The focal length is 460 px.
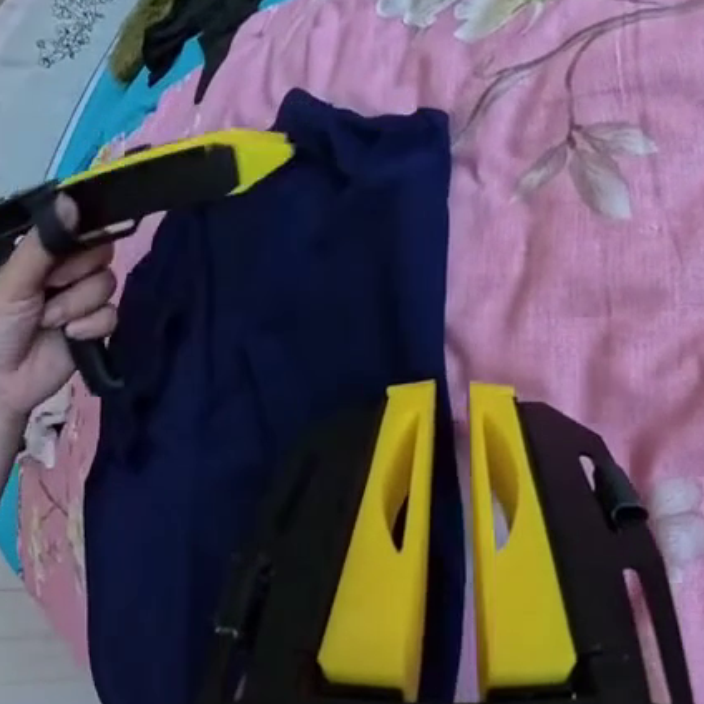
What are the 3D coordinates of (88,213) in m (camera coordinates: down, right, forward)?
(-0.068, -0.131, 0.209)

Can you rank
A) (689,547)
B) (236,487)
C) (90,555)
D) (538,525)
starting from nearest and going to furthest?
(538,525), (689,547), (236,487), (90,555)

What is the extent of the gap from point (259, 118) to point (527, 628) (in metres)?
0.387

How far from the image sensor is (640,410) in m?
0.132

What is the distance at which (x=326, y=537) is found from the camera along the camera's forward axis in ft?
0.251

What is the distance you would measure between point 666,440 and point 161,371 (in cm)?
35.4

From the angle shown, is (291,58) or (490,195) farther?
(291,58)

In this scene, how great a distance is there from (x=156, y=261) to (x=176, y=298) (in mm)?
66

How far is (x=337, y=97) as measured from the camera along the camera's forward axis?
29.2 cm

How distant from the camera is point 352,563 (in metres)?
0.072

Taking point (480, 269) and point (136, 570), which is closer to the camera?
point (480, 269)

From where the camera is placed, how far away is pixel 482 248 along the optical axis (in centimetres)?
19.4

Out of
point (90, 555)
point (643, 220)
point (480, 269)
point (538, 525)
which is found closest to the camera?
point (538, 525)

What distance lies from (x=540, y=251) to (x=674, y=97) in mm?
88

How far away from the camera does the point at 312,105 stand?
0.898 feet

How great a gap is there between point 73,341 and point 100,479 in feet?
0.764

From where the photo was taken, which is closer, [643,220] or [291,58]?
[643,220]

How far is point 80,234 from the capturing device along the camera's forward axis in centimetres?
21.2

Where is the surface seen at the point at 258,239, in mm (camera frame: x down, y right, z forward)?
(-76, -65, 313)

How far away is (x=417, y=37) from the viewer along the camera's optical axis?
255mm

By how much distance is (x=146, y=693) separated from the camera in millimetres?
302

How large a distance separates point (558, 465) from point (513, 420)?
0.66 inches

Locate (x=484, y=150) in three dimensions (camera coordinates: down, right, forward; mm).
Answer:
(-98, 60, 205)
